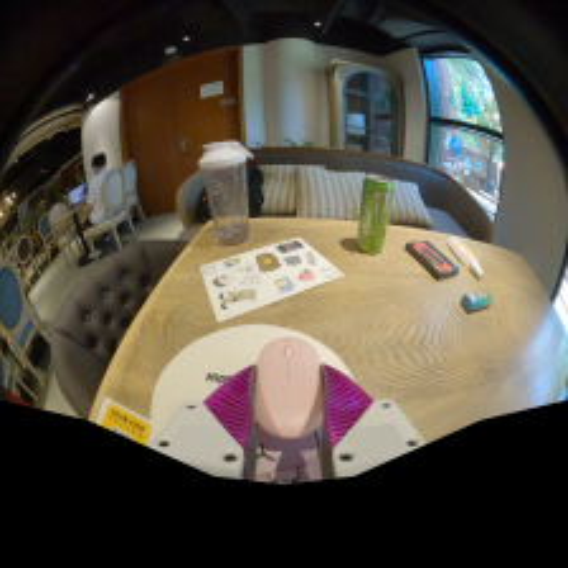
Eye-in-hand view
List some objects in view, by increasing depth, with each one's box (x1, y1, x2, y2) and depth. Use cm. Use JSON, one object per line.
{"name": "white round mouse pad", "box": [150, 325, 352, 434], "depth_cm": 23.7}
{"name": "green beverage can", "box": [358, 175, 393, 254], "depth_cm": 34.1}
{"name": "clear plastic shaker bottle", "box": [198, 142, 251, 246], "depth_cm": 34.2}
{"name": "sticker sheet", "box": [200, 238, 345, 322], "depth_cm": 35.8}
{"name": "black red rectangular case", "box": [406, 241, 459, 279], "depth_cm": 38.0}
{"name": "white marker pen", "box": [449, 236, 482, 279], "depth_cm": 42.5}
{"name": "striped pillow", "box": [297, 167, 434, 228], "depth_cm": 106.8}
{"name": "striped pillow", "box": [259, 165, 297, 216], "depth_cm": 122.1}

